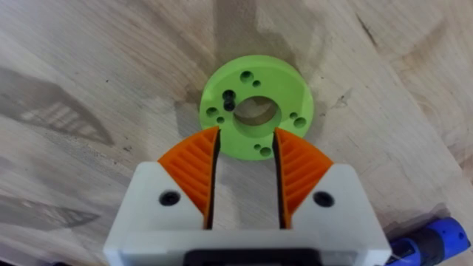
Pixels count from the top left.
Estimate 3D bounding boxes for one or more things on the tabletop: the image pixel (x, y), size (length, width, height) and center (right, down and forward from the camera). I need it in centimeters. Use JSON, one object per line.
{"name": "green plastic ring", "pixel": [272, 77], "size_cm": [8.4, 8.3, 2.1], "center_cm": [1.4, -2.1, 21.4]}

